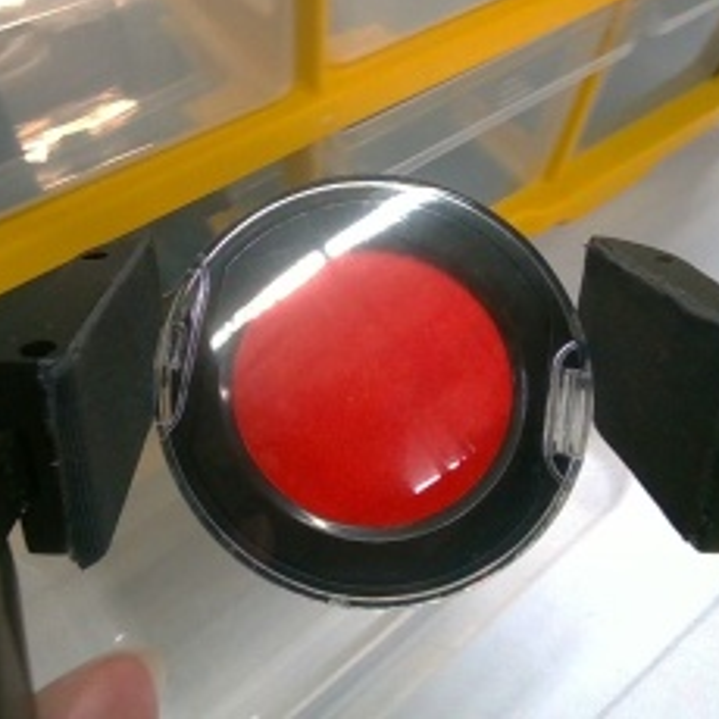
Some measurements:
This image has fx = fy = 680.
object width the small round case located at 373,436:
55 mm
